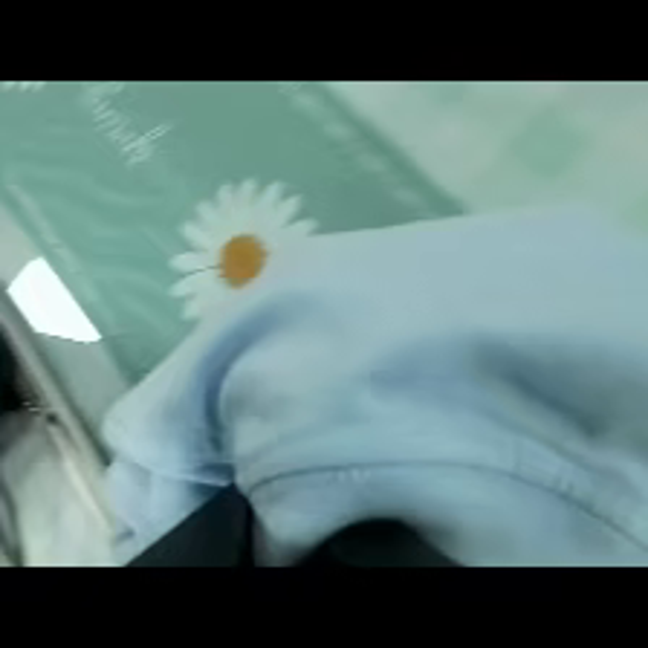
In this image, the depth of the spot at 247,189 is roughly 45.3 cm.
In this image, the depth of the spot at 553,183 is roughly 39.1 cm.
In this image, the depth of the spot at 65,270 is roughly 50.1 cm.
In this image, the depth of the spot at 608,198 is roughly 37.6 cm.
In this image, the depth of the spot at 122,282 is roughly 48.5 cm.
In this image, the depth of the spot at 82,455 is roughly 49.0 cm.
